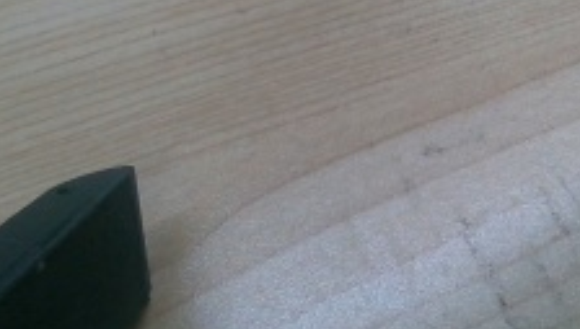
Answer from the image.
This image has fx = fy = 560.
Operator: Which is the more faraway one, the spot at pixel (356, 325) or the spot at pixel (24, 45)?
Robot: the spot at pixel (24, 45)
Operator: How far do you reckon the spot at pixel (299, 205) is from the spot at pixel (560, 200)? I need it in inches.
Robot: 1.9 inches
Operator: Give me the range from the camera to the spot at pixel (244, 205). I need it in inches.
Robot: 4.2 inches
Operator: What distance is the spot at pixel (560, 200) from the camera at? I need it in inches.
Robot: 3.9 inches
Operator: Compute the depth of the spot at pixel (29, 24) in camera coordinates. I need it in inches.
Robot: 5.1 inches
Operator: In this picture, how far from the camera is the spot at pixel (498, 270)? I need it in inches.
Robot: 3.7 inches
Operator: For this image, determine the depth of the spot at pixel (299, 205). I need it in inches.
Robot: 4.1 inches
